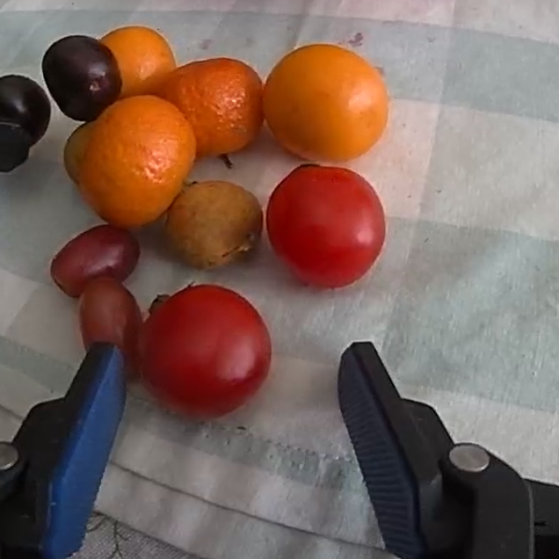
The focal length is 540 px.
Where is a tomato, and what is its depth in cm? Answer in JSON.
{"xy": [325, 221], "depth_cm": 13.3}
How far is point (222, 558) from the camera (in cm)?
10.4
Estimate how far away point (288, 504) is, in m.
0.109
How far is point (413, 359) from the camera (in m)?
0.127
